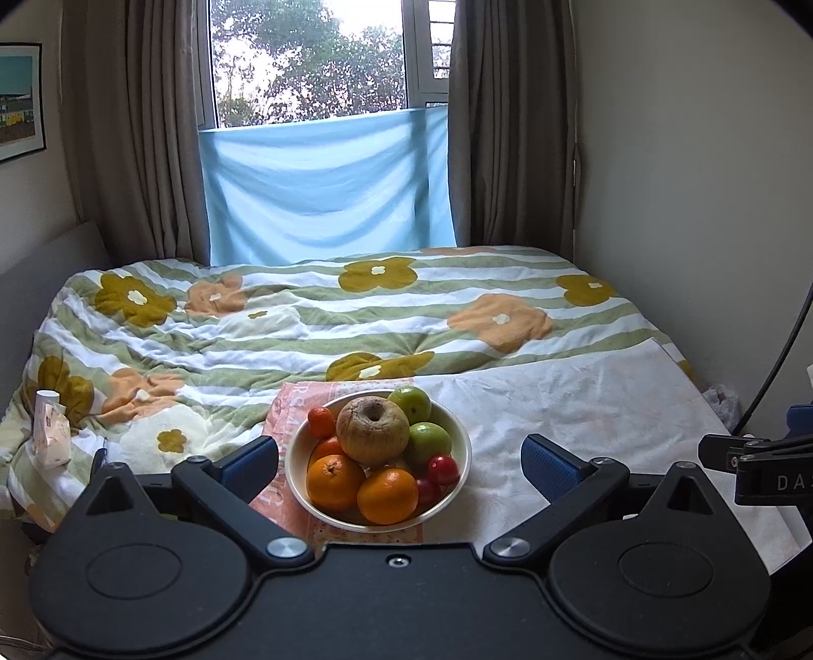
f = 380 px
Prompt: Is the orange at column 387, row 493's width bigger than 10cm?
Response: no

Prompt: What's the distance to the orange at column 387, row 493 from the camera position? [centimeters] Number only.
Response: 31.9

